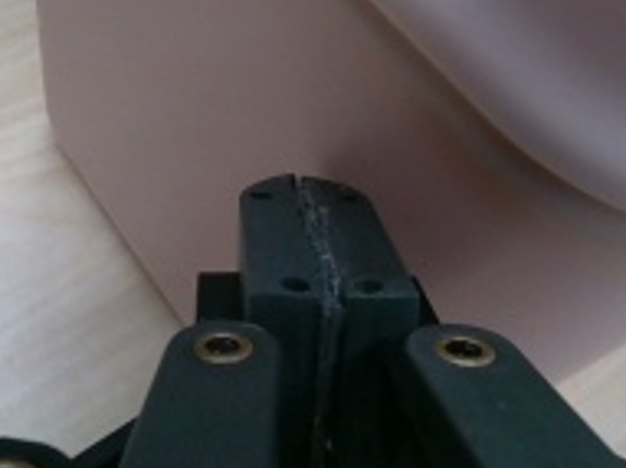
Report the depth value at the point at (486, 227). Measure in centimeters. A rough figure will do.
around 8 cm
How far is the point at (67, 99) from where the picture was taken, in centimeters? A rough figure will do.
around 18 cm
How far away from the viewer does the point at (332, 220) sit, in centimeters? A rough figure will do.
around 9 cm
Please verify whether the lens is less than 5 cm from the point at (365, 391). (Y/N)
N
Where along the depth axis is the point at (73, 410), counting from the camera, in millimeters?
around 171 mm
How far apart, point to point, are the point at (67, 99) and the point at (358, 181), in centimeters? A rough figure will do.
around 12 cm
